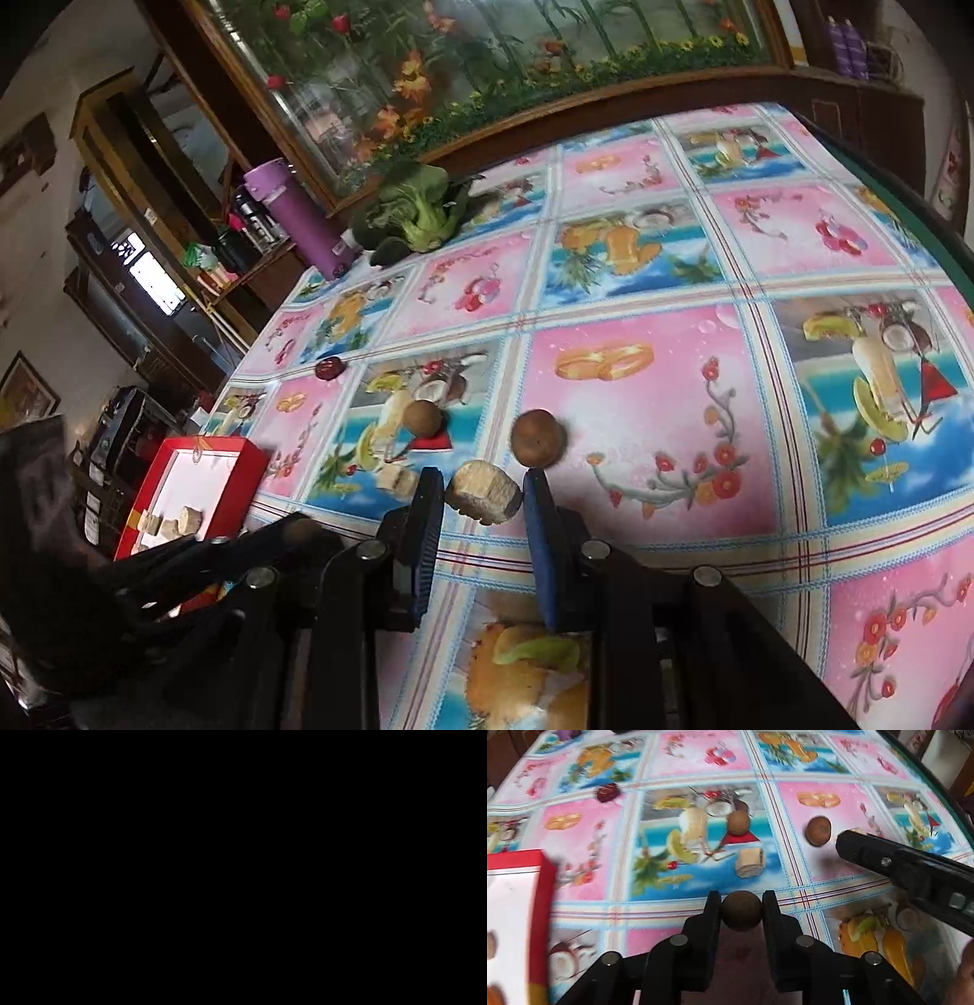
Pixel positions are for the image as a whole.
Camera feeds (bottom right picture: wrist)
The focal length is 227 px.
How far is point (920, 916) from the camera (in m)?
0.154
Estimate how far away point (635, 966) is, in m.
0.067
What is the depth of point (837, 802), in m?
0.237
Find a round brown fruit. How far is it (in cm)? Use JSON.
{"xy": [741, 909], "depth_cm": 10.6}
